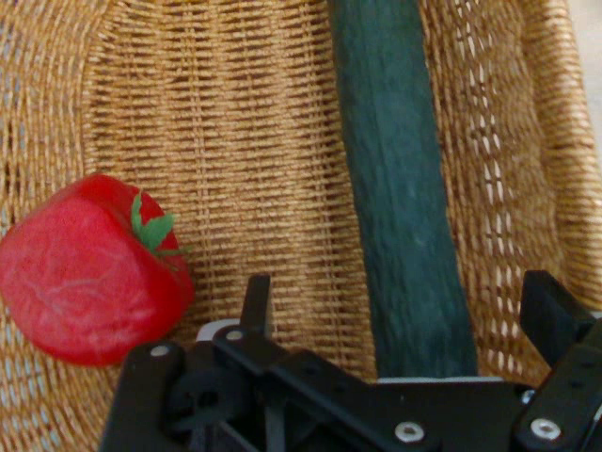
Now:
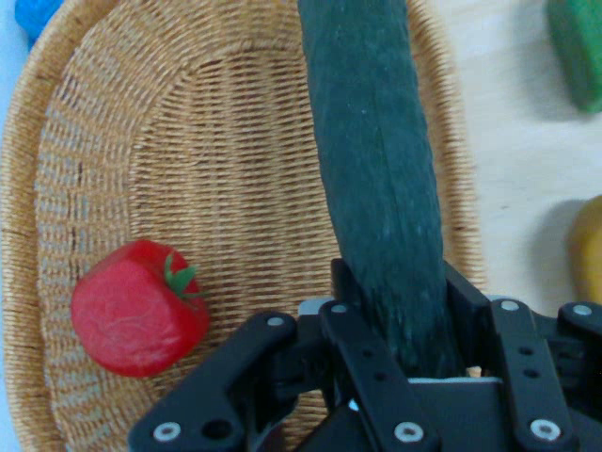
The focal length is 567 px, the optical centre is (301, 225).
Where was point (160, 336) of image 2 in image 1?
[126, 308]
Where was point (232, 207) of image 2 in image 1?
[223, 138]
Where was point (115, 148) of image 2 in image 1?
[63, 60]
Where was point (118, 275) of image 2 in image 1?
[63, 220]
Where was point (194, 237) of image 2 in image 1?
[171, 179]
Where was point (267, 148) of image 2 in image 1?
[269, 58]
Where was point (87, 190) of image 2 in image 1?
[26, 115]
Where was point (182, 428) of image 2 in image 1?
on the gripper
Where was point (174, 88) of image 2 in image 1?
out of view
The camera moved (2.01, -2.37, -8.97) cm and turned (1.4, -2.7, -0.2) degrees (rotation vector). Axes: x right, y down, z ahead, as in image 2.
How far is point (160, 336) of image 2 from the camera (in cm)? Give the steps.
Same point in image 1: (126, 308)
Lens distortion: small
With the camera's turn undone = (126, 308) rotated by (-1.4, 2.7, 0.2) degrees = (154, 320)
Shift in y = 320 − 336 = -16 px
Pixels from centre = 320 − 225 = 95 px
Depth = (focal length × move down − pixels from centre × move ahead) ÷ shift = (567 × (-2.37) − 95 × (-8.97)) ÷ (-16) = (-1343.79 − (-852.15)) ÷ (-16) = -491.64 ÷ (-16) = 30.7 cm
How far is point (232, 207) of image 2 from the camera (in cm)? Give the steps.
Same point in image 1: (223, 138)
Lens distortion: small
With the camera's turn undone = (223, 138) rotated by (-1.4, 2.7, 0.2) degrees = (251, 152)
Shift in y = 152 − 207 = -55 px
Pixels from centre = 152 − 225 = -73 px
Depth = (focal length × move down − pixels from centre × move ahead) ÷ shift = (567 × (-2.37) − (-73) × (-8.97)) ÷ (-55) = (-1343.79 − 654.81) ÷ (-55) = -1998.6 ÷ (-55) = 36.3 cm
